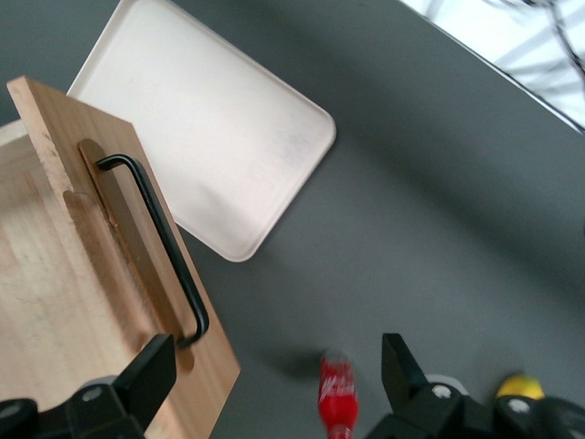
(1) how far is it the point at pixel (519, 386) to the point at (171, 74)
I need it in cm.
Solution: roughly 70.7 centimetres
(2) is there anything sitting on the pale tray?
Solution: No, it looks empty
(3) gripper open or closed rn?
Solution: Open
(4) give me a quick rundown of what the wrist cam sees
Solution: A wooden drawer or box with a black bar handle is on the left, with a pale rectangular tray next to it on a dark grey surface. A red bottle sits near the bottom between the black gripper fingers, and part of a yellow object shows behind the right finger. There's a bright area with dark cables in the top right corner.
